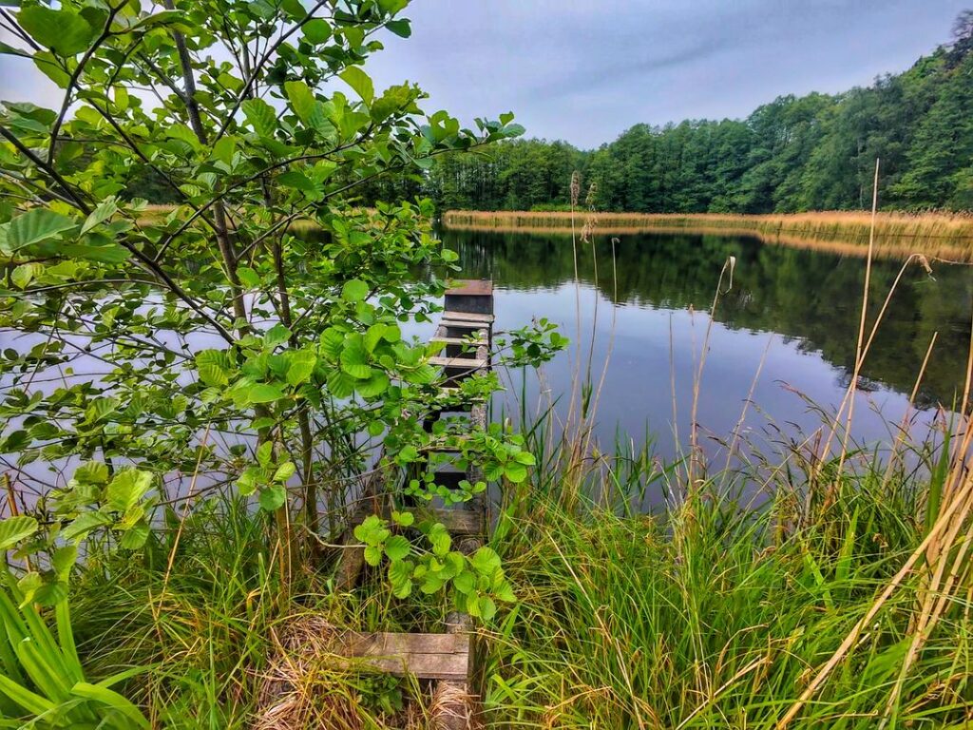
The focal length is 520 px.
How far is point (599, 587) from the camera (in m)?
2.333
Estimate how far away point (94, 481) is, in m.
1.285
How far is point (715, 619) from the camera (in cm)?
210.4
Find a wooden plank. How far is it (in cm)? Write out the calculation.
Location: (410, 653)
Endpoints: (337, 647), (469, 659)
Apparent span = √((469 - 337)² + (659 - 647)²) = 133 px
Physical span ≈ 50.0 cm
Depth = focal length × physical span / apparent span = 520 × 50.0 / 133 = 195.5 cm
